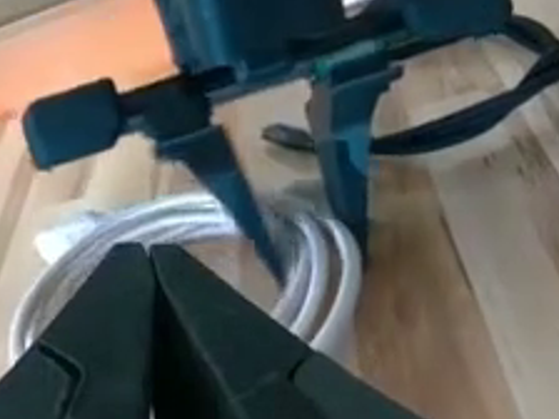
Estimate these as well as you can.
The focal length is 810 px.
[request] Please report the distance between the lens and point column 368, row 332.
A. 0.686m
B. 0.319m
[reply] B
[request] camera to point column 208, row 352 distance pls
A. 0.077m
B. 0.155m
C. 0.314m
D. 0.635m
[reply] A
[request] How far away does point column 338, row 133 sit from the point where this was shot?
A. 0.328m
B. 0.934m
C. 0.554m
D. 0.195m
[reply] A
